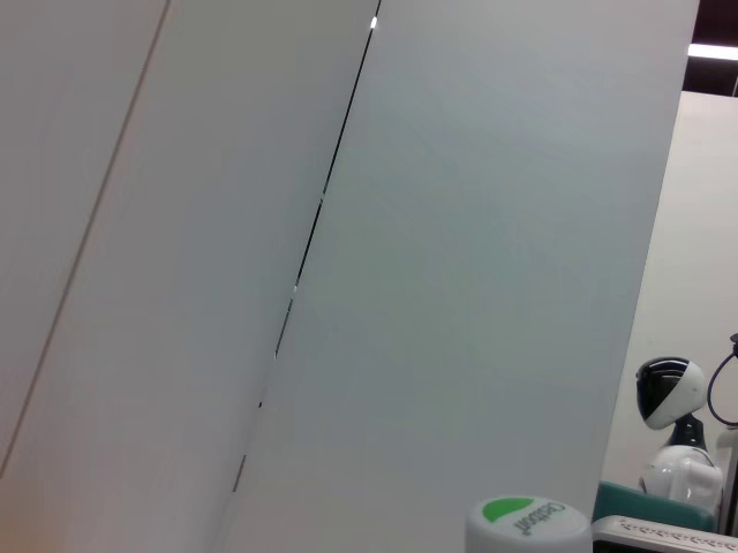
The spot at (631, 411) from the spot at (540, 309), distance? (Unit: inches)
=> 67.4 in
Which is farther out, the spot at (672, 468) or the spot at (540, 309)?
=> the spot at (672, 468)
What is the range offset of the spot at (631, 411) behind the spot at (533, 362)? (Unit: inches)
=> 60.1 in
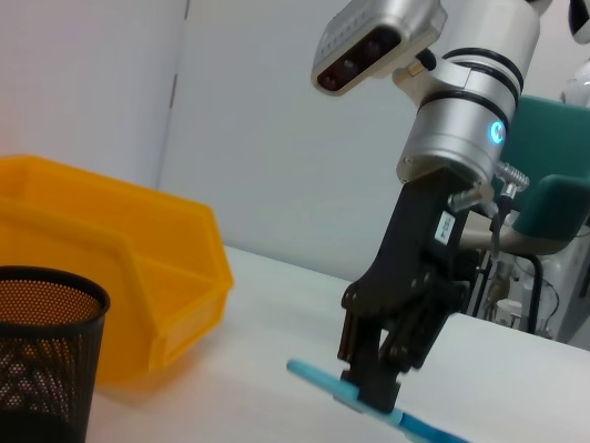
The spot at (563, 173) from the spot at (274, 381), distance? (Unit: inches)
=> 51.5 in
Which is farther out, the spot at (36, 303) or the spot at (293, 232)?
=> the spot at (293, 232)
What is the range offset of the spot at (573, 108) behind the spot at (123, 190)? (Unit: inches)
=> 42.8 in
